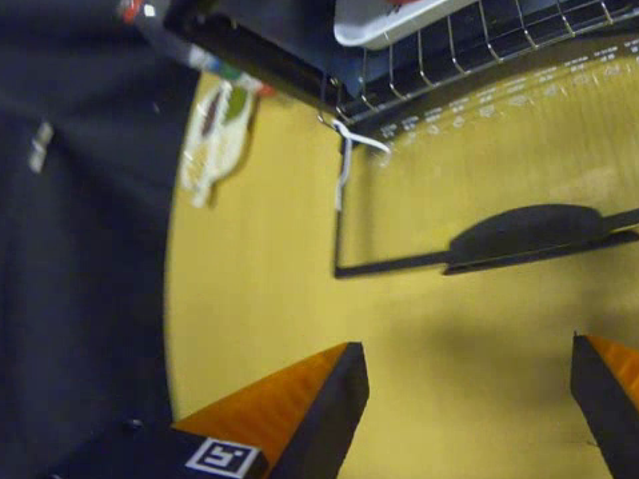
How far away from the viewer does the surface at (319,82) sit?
The depth of the surface at (319,82) is 0.317m.

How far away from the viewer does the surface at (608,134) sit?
The depth of the surface at (608,134) is 0.207m.

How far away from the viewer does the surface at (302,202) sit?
The depth of the surface at (302,202) is 0.426m.

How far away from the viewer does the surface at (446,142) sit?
The depth of the surface at (446,142) is 0.303m.

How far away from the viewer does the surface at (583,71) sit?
The depth of the surface at (583,71) is 0.223m.

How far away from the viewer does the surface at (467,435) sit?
The depth of the surface at (467,435) is 0.253m.

